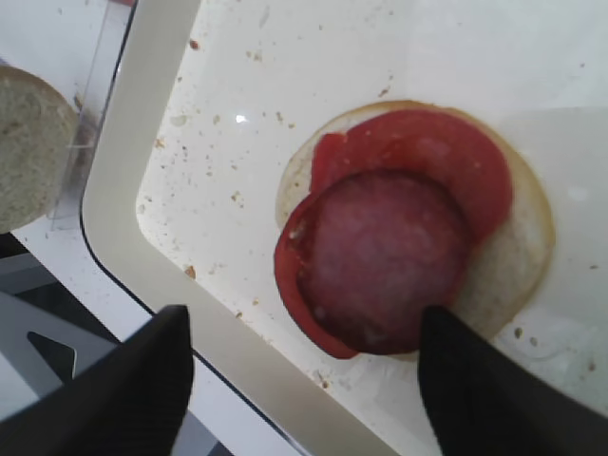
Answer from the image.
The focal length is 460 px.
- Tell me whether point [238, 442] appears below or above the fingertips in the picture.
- Point [238, 442] appears below the fingertips in the picture.
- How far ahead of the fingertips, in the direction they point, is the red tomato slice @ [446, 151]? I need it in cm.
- Roughly 3.3cm ahead of the tips.
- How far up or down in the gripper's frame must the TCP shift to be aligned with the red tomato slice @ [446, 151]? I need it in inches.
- You'd move 1.6in up.
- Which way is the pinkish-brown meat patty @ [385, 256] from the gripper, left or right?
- Right, as far as I can tell.
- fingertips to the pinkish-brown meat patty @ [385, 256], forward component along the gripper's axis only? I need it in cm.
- The pinkish-brown meat patty @ [385, 256]: 2.4cm.
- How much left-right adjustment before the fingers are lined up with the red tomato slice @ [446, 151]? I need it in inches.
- Something like 1.6in right.
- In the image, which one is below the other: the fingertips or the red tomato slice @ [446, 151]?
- In the image, the fingertips are below the red tomato slice @ [446, 151].
